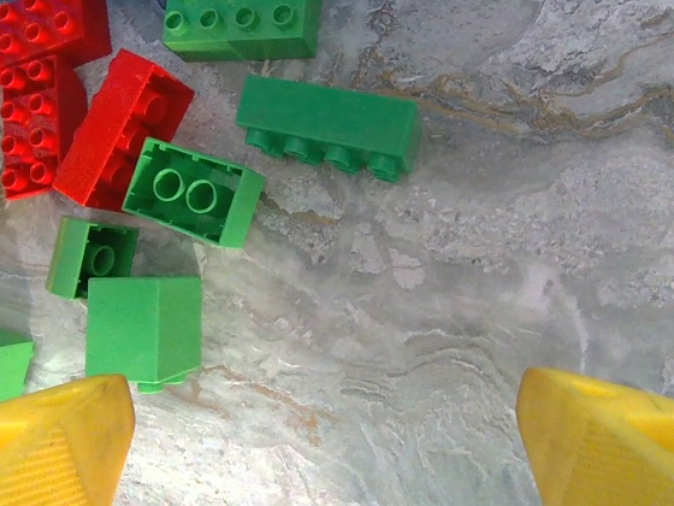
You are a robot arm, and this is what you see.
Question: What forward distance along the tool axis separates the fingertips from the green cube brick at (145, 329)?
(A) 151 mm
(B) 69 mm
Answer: (B)

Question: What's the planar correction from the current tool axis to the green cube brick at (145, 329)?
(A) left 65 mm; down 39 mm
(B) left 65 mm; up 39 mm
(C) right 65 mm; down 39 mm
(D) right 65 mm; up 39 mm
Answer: (A)

